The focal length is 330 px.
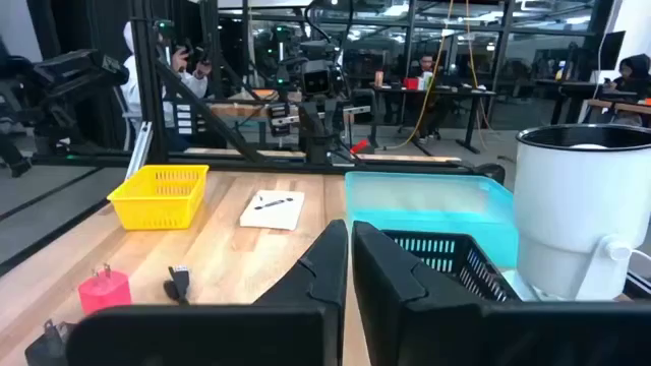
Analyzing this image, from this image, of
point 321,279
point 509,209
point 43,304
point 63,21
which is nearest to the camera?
point 321,279

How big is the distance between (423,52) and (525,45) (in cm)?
127.1

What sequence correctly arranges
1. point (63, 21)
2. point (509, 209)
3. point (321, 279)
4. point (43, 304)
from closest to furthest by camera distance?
point (321, 279) < point (43, 304) < point (509, 209) < point (63, 21)

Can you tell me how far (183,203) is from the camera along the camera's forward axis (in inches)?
18.58

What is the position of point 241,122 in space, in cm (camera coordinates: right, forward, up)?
(-42.9, 173.6, 30.2)

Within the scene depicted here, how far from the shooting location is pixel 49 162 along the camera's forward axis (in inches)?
29.28

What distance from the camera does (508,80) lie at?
4.359m

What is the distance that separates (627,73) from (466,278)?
156.52 inches

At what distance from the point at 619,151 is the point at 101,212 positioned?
0.647 metres

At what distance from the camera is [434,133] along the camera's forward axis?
4.743m

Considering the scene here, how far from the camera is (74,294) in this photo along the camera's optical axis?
0.343m

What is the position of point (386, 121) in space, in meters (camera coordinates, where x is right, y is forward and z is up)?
(0.893, 4.744, 0.839)

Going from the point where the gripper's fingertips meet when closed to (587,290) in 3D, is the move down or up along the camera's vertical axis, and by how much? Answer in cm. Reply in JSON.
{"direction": "down", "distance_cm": 7.9}

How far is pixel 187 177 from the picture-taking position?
60.3 centimetres

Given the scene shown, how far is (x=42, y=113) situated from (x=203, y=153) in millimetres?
343

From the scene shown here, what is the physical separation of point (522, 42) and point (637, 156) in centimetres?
491.3

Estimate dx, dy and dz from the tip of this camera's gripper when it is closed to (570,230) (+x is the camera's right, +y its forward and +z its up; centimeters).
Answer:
(20.4, 17.7, -2.5)

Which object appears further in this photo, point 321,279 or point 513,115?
point 513,115

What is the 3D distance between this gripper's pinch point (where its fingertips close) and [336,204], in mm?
492

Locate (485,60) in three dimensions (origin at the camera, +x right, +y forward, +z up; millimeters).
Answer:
(2140, 4342, 1579)

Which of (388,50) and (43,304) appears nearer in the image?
(43,304)

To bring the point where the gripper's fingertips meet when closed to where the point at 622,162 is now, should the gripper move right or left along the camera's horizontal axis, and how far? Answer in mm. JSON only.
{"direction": "right", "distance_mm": 221}

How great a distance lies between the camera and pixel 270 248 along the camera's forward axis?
0.448 metres

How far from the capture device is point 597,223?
0.274 metres

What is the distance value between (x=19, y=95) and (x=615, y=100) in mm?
4164

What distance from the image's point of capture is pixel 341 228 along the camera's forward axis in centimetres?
10.0
